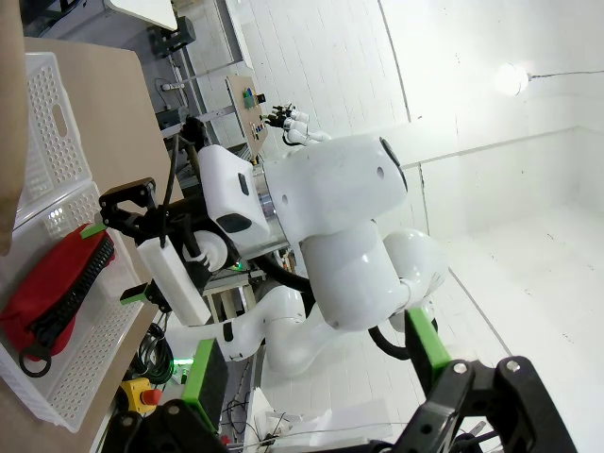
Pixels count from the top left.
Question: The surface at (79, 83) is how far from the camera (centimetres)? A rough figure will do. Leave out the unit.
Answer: 51

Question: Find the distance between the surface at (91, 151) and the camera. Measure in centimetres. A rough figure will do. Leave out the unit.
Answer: 53

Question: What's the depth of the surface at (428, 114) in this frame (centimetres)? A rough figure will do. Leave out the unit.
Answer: 352

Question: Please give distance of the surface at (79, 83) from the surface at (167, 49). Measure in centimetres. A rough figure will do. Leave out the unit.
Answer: 300

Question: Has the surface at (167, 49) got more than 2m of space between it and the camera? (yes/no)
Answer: Yes.

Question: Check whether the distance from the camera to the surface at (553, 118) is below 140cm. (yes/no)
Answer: No.

